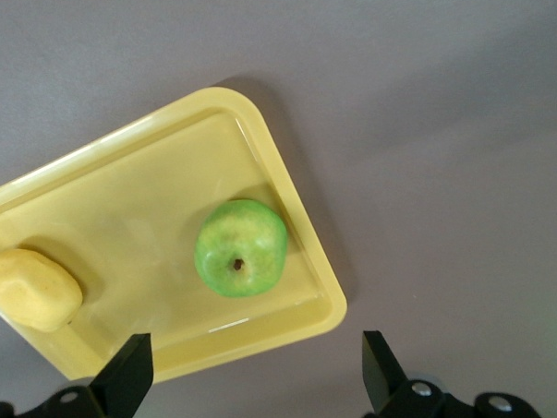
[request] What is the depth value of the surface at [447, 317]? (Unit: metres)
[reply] 0.397 metres or so.
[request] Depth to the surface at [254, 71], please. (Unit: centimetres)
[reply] It's about 28.0 centimetres away.
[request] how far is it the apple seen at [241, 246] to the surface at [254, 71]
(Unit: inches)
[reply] Roughly 5.4 inches.
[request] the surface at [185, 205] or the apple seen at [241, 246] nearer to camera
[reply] I'd say the apple seen at [241, 246].
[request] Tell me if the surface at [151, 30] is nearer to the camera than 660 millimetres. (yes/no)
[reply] yes
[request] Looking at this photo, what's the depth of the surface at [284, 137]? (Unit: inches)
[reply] About 12.0 inches.
